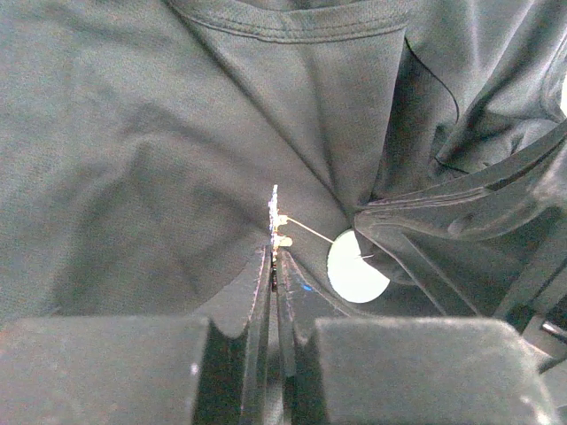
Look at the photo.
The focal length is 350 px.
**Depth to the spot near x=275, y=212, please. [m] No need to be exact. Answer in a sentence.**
The range from the camera to the spot near x=275, y=212 is 0.14 metres.

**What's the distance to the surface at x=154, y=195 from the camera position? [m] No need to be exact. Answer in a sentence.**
In camera coordinates, the surface at x=154, y=195 has a depth of 0.17 metres.

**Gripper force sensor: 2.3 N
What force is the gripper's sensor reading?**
The gripper's force sensor reads 2.3 N.

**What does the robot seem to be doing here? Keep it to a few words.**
Handling a dark garment

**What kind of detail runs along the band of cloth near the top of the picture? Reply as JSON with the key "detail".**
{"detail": "stitching"}

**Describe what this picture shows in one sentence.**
Two dark gripper fingers are in front of a dark grey piece of clothing with folds and a strap-like strip, and a small round white object lies on or behind the fabric.

